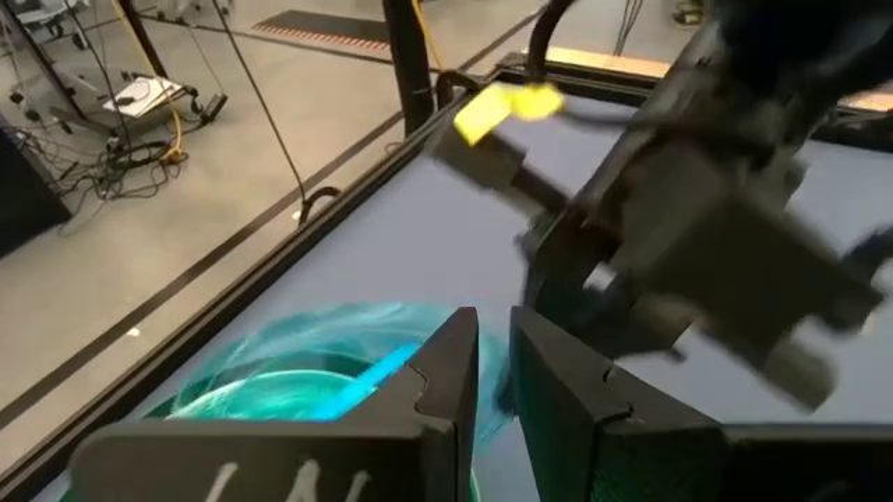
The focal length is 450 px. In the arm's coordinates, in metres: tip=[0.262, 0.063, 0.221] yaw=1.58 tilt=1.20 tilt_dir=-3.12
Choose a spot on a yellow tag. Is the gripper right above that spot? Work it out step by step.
Yellow tag: at (491, 113)
Where the gripper would land: below the image
Gap right in the image: about 0.006 m
Gap up in the image: about 0.096 m
Image right, in the arm's axes = (cos(yaw), sin(yaw)) = (cos(1.58), sin(1.58)) = (-0.009, 1.000)
Image up, in the arm's axes = (-sin(yaw), cos(yaw)) = (-1.000, -0.009)
Move = gap right * image right + gap up * image up = 0.006 * (-0.009, 1.000) + 0.096 * (-1.000, -0.009) = (-0.096, 0.005) m
New position = tip + move = (0.262, 0.063) + (-0.096, 0.005) = (0.166, 0.068) m
Distance to move = sqrt((-0.096)^2 + 0.005^2) = 0.096 m
Lined up (within 0.02 m)? 0.096 >= 0.02, so no
